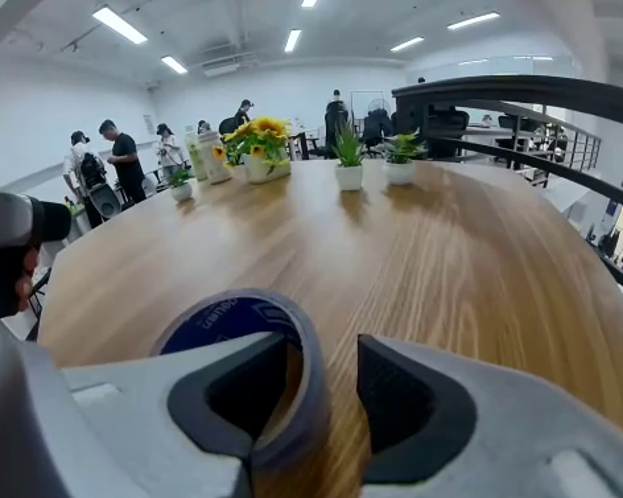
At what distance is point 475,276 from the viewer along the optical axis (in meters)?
0.144

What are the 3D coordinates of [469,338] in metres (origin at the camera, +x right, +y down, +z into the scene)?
(0.104, 0.061, 0.105)

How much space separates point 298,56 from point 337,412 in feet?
19.786

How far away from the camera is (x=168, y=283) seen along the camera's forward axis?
0.683ft

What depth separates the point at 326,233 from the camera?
0.801 ft

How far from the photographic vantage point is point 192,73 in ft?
12.243

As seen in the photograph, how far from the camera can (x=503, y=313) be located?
0.359ft

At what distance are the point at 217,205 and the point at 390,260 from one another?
1.238 ft

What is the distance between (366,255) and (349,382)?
0.401ft

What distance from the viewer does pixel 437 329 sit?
0.117 m

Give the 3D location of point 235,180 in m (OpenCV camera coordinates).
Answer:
(-0.242, -0.215, 0.594)

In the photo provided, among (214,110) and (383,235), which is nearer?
(383,235)

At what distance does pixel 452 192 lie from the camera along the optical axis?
0.290 m

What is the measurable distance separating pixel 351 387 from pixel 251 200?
37.8cm

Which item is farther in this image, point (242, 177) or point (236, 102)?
point (236, 102)

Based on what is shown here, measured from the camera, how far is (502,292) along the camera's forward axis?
123 mm

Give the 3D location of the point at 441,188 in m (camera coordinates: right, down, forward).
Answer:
(0.233, -0.109, 0.308)

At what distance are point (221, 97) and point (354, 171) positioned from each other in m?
5.803

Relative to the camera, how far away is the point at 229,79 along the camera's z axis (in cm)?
391.8

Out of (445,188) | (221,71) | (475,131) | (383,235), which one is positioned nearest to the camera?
(383,235)

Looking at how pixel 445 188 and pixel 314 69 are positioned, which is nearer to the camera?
pixel 445 188

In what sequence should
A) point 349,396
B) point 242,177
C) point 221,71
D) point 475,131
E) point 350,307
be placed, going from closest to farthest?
point 349,396
point 350,307
point 242,177
point 475,131
point 221,71

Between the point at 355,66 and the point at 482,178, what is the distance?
5.691m
